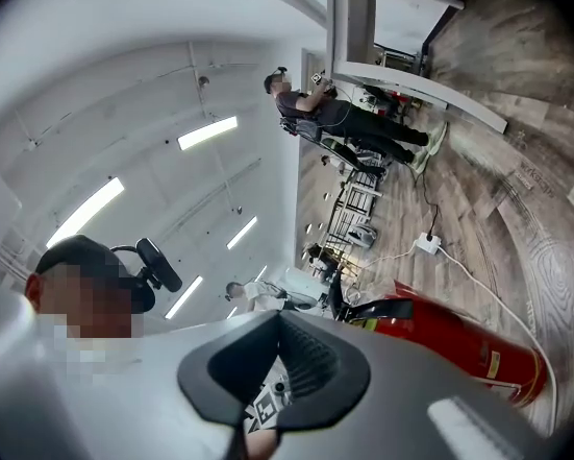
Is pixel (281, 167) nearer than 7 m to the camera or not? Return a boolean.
true
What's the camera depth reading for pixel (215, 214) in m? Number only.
3.88
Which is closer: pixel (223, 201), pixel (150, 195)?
pixel (150, 195)
